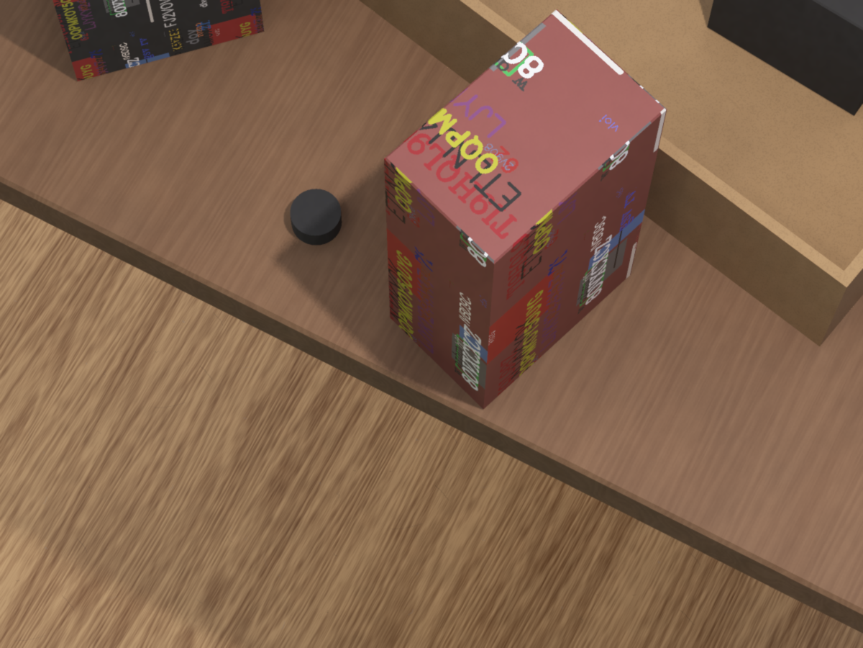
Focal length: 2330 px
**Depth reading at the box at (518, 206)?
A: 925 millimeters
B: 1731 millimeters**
A: 925 millimeters

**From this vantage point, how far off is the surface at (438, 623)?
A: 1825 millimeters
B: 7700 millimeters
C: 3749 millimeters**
A: 1825 millimeters

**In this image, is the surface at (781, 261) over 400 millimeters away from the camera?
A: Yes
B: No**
A: Yes

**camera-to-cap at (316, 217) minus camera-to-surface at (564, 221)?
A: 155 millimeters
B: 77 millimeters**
A: 155 millimeters

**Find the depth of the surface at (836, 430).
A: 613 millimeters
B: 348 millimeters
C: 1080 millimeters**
C: 1080 millimeters

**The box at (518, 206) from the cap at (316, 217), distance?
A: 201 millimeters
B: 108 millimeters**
A: 201 millimeters

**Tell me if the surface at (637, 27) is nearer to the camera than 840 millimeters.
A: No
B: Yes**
A: No

